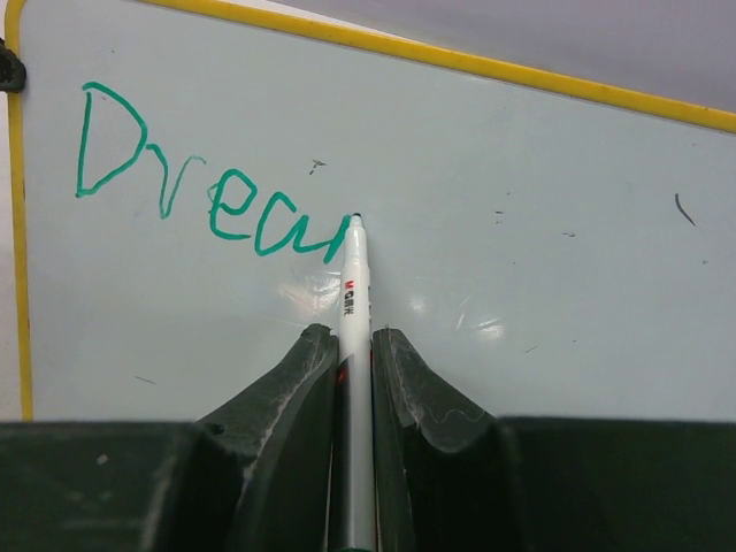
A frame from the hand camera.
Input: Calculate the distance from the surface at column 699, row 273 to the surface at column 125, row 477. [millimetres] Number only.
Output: 202
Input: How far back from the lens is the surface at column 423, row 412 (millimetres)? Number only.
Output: 81
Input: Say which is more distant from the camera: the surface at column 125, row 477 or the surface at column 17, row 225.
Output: surface at column 17, row 225
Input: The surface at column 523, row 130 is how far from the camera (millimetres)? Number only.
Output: 177
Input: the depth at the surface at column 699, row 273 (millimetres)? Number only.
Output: 180
